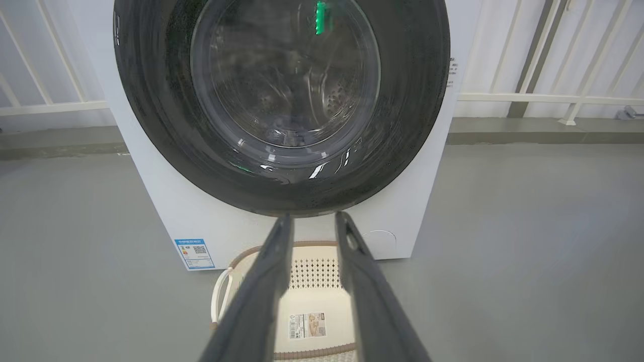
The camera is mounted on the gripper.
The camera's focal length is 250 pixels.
Operator: Please report how much more distance separates the camera from pixel [559, 302] than from the door seen at [151, 100]. Give it in inches. Format: JSON
Robot: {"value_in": 7.5}
Operator: What distance separates pixel [343, 17] from the camera (inches)? Format: JSON
Robot: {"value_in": 13.3}
Operator: How far from the camera would you say pixel [122, 233] is (inches)? Format: JSON
Robot: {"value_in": 29.2}
Operator: Which sits further from the lens, pixel [540, 82] or pixel [571, 313]? Format: JSON
Robot: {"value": "pixel [540, 82]"}
Operator: Are the camera and pixel [179, 88] separated by more than 7 inches? Format: JSON
Robot: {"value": true}
